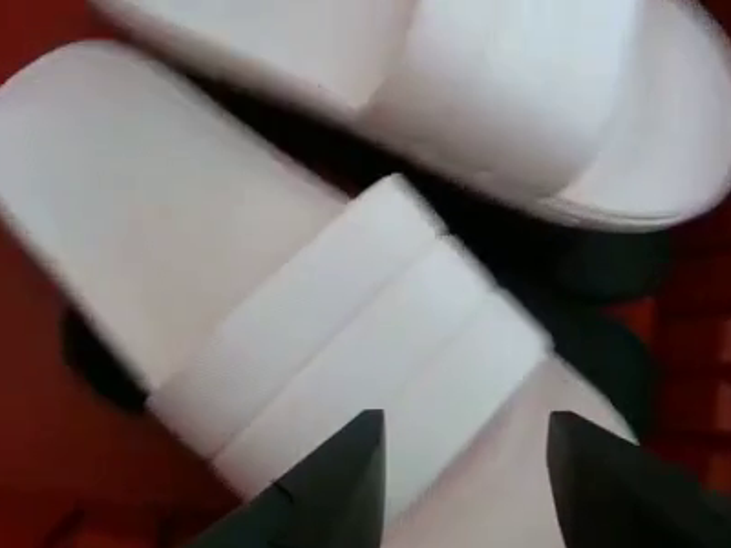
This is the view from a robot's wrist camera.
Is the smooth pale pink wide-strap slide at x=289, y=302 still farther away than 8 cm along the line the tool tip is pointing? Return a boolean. false
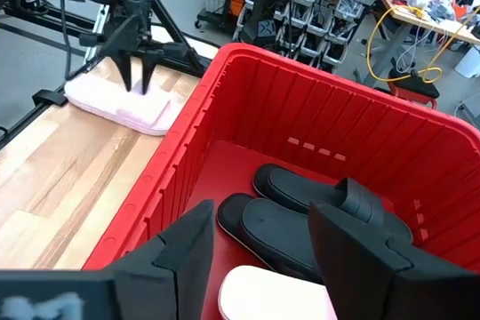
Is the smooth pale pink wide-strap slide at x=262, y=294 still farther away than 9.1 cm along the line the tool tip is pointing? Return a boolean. true
